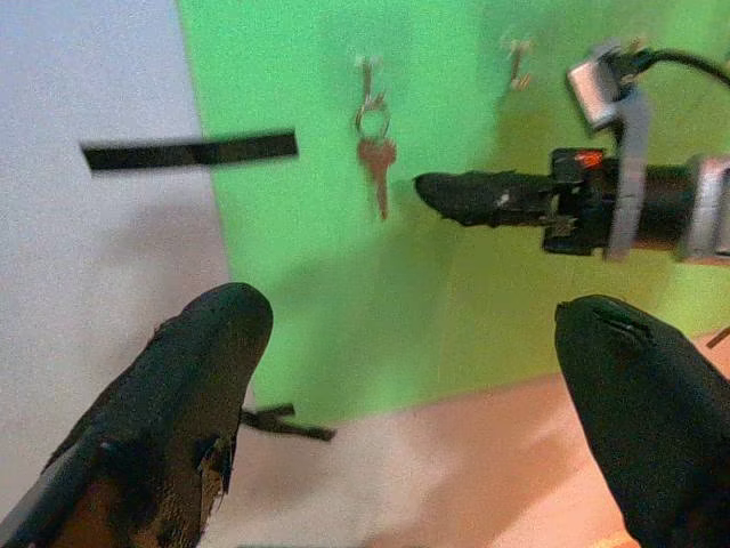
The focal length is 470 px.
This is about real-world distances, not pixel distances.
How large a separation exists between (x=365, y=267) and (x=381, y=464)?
241 mm

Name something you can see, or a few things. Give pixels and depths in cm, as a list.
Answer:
- keys (374, 160): 30.1 cm

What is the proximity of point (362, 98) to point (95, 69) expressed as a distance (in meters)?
0.142

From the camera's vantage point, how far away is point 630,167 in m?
0.234

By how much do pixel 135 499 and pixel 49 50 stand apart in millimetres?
253

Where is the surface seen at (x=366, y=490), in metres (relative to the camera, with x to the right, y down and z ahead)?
(-0.004, 0.231, 0.497)

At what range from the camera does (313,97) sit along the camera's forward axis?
271 millimetres

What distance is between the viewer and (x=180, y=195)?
0.281 meters

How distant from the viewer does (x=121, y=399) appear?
62 millimetres

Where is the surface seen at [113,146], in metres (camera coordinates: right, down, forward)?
(-0.143, -0.071, 0.257)

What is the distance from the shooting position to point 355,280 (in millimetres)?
349

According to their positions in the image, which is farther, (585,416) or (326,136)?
(326,136)

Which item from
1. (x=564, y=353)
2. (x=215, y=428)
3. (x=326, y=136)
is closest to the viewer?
(x=215, y=428)

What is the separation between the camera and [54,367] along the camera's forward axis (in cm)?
31.8

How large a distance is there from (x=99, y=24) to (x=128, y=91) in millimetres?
32

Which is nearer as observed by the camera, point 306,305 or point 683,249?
point 683,249

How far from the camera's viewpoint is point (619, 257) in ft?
0.813

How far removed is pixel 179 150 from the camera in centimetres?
26.7
